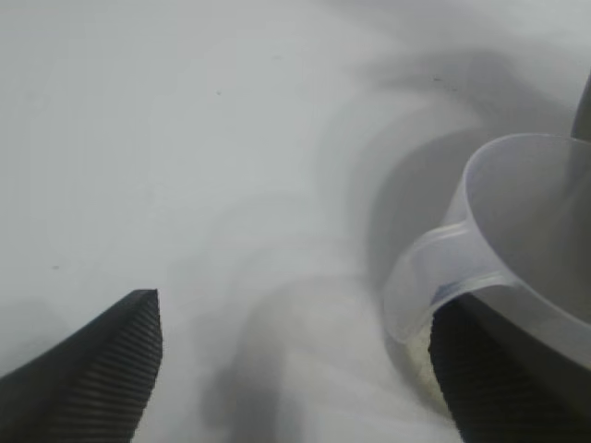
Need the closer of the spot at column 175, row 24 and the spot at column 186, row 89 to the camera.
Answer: The spot at column 186, row 89.
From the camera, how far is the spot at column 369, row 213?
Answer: 23 cm.
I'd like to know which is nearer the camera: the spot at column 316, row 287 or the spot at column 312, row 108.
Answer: The spot at column 316, row 287.
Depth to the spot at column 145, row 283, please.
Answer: 19 cm.
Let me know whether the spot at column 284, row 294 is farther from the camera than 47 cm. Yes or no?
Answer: No.
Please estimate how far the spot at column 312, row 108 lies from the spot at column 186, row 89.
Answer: 7 cm.
